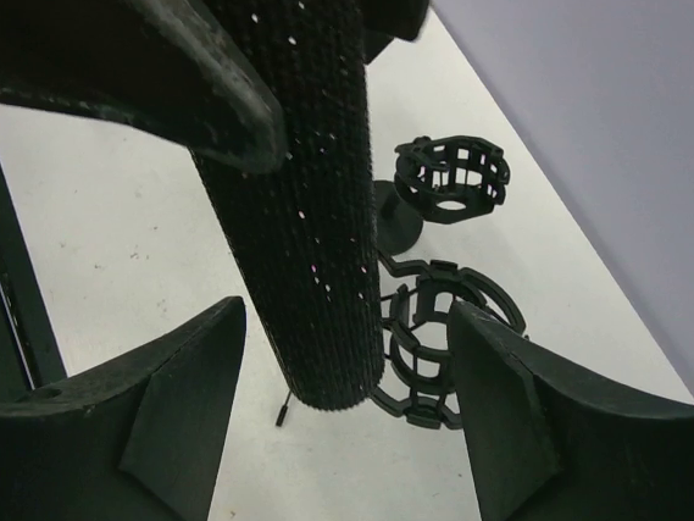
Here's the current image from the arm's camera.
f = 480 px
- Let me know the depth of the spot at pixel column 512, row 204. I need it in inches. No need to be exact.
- about 28 inches
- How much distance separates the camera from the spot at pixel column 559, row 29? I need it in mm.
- about 620 millimeters
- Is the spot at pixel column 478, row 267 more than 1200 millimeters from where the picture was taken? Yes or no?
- no
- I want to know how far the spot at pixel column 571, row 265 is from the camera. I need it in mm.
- about 686 millimeters
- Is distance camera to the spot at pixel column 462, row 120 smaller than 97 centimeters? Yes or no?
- yes
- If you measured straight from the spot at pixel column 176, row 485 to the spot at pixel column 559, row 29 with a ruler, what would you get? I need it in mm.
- about 706 millimeters
